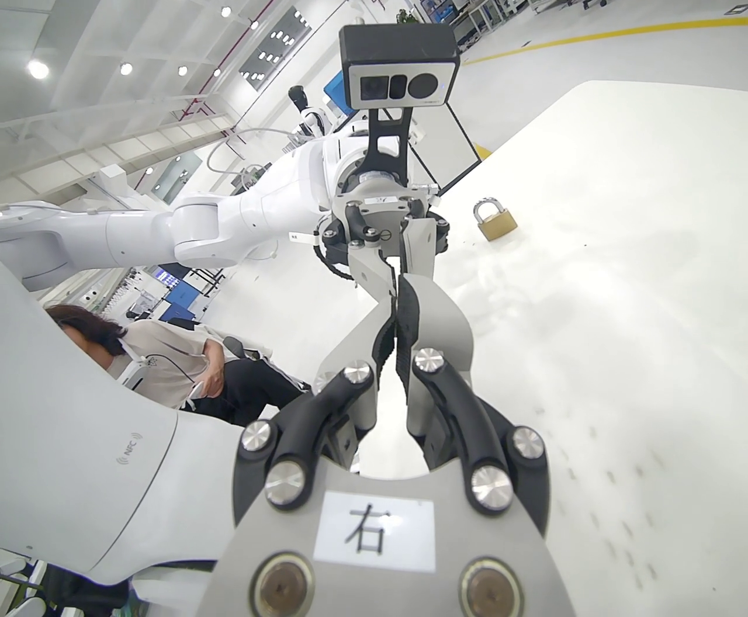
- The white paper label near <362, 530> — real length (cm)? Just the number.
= 2.2
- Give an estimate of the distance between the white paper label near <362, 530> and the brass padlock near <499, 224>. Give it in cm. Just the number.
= 40.3
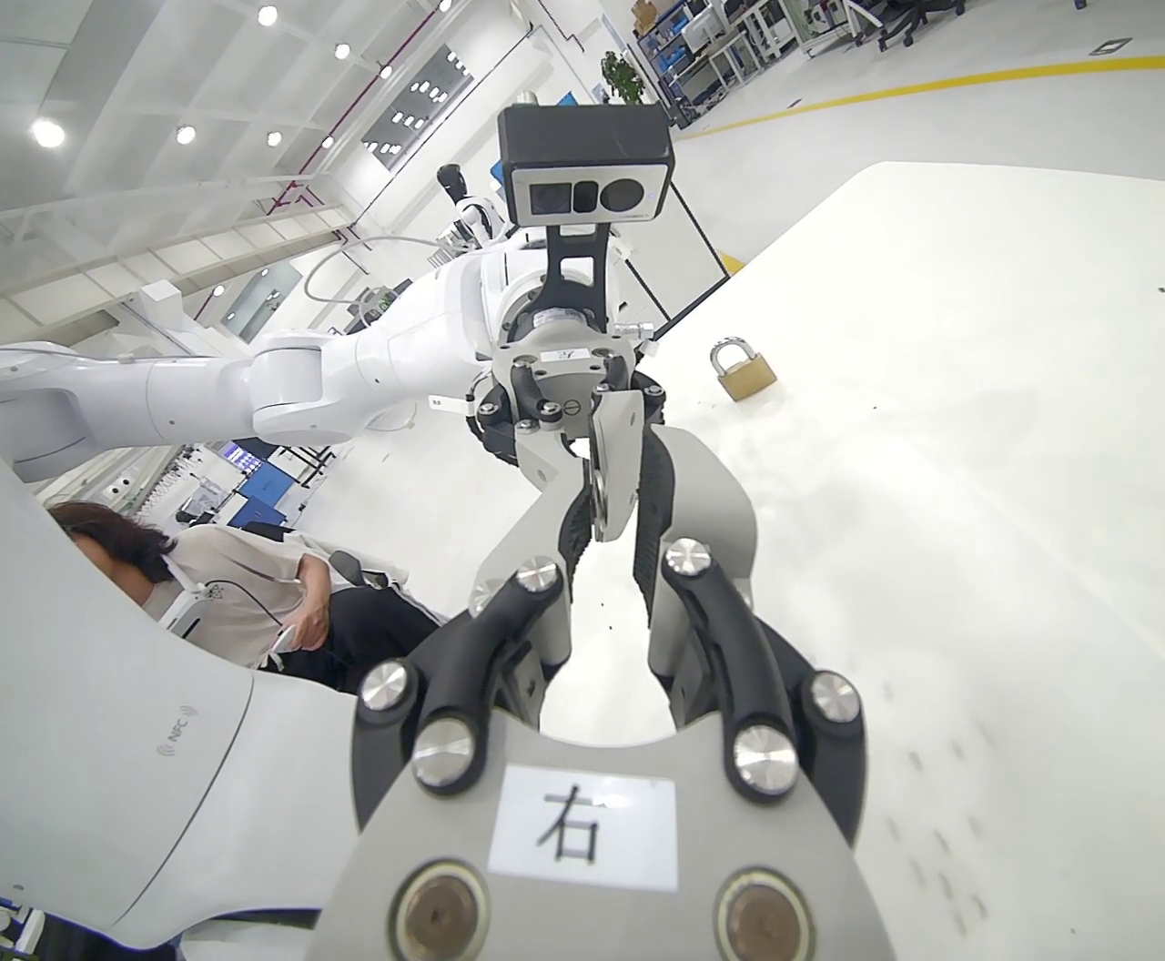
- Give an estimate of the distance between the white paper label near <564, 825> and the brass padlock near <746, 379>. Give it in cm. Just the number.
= 40.3
